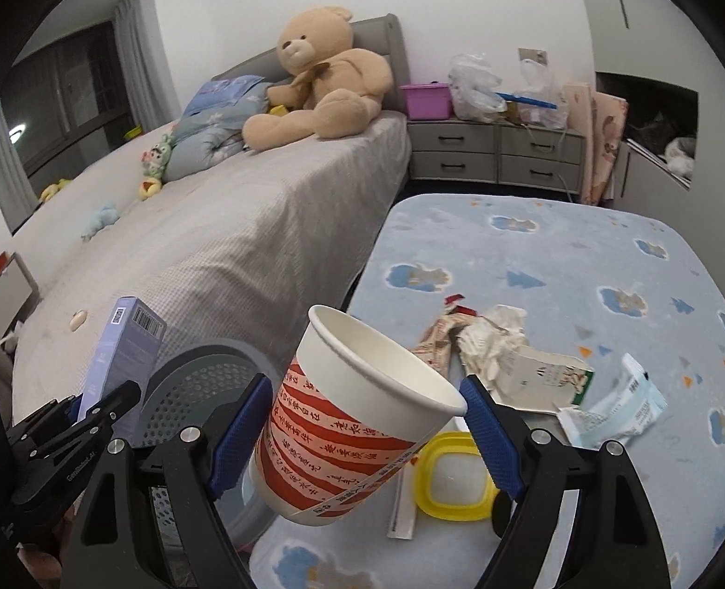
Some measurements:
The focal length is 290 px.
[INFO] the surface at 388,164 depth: 106.9cm
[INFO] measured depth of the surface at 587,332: 24.6cm
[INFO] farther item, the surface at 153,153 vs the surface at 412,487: The surface at 153,153
